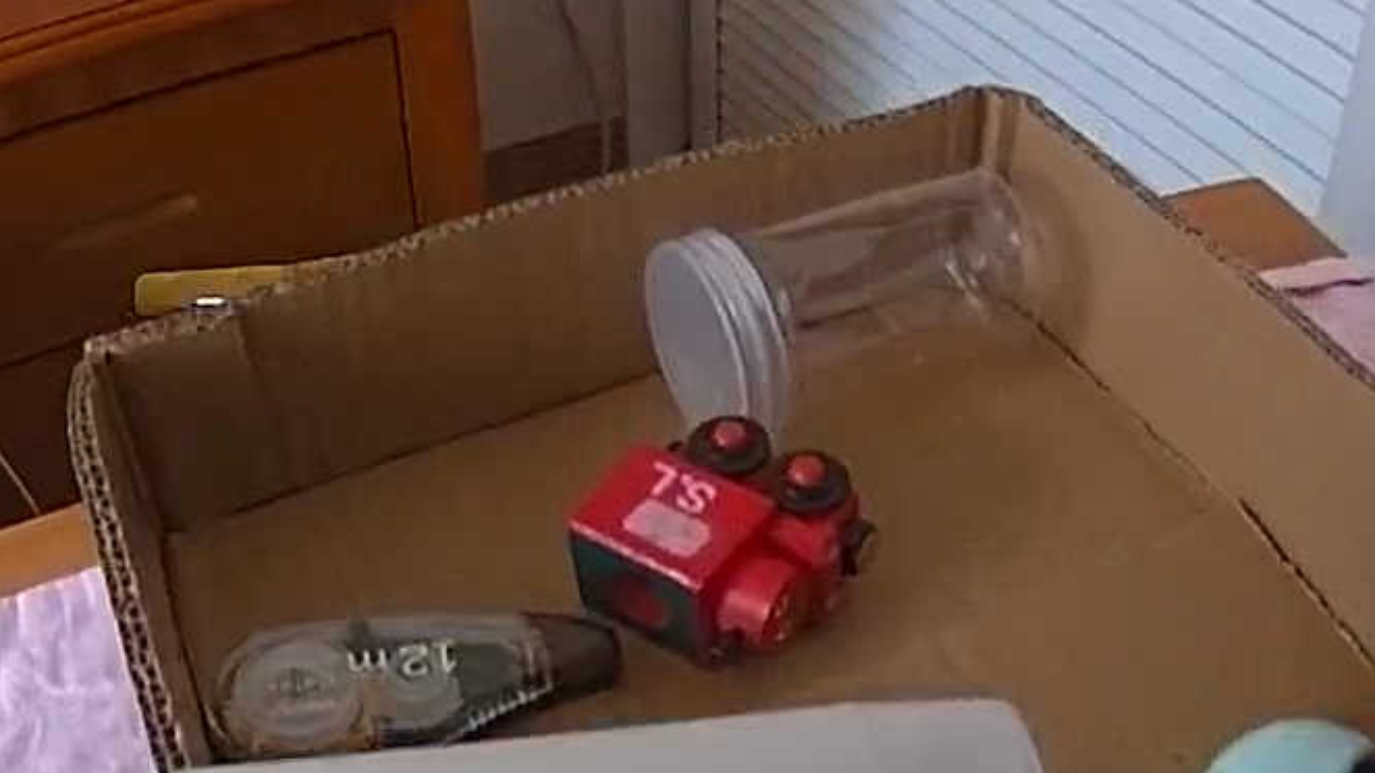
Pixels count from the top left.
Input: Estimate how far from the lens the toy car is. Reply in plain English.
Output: Approximately 32.1 centimetres.
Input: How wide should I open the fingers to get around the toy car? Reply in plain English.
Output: It's about 5.7 centimetres across.
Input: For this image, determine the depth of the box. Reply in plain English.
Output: Somewhere near 35.9 centimetres.
